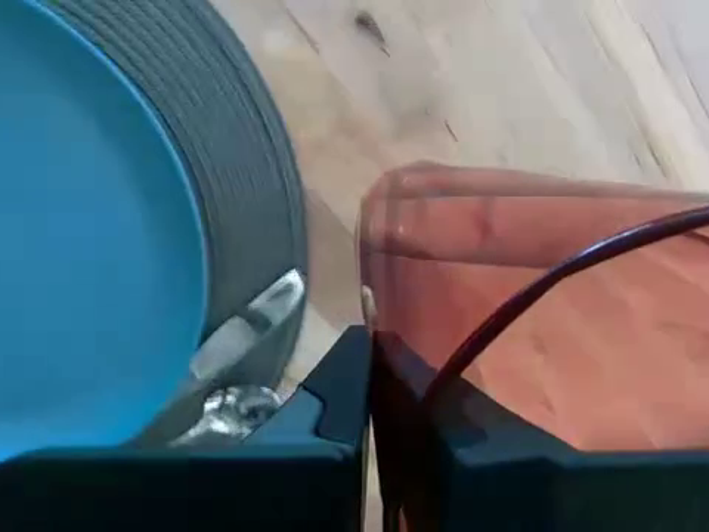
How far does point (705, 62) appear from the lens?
252 mm

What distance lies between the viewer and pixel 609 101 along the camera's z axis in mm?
253

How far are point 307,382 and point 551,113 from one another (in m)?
0.228

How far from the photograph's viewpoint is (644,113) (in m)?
0.257

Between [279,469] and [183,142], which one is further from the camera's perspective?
[183,142]

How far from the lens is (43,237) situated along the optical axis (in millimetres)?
242

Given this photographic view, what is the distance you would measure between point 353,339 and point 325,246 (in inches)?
6.60

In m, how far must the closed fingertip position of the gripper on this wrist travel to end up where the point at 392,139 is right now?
0.161

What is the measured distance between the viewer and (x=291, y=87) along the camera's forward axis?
0.769 feet

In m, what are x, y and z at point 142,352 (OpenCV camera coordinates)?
(-0.121, 0.049, 0.265)

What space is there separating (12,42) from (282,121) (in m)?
0.127

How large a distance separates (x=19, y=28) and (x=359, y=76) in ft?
0.512

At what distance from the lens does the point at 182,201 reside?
238mm

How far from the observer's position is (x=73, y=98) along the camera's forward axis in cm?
22.0

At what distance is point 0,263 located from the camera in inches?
9.62

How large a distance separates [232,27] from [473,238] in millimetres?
162

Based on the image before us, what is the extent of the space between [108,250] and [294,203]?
10.2 centimetres

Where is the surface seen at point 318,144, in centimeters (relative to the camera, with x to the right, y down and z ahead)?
(-1.9, -6.2, 24.4)

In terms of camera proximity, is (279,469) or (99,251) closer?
(279,469)

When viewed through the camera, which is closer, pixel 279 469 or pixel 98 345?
pixel 279 469

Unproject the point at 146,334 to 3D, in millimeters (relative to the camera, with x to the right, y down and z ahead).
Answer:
(-117, 39, 263)

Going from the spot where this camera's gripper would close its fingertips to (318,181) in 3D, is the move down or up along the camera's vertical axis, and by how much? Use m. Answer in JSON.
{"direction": "up", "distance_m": 0.063}

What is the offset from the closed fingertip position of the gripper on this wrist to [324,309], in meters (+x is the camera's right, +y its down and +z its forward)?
(-0.023, 0.006, 0.164)

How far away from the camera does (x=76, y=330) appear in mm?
260

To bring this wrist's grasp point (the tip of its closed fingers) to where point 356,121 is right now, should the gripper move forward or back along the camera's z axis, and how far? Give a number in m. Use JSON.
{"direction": "forward", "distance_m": 0.133}
